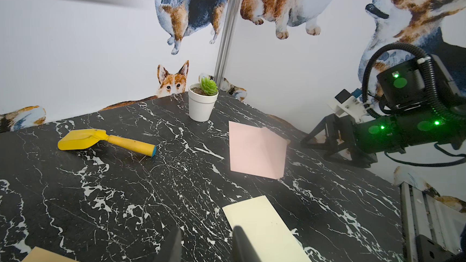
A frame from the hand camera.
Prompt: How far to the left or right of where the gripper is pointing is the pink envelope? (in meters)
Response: right: 0.14 m

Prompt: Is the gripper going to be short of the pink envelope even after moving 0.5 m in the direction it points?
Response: no

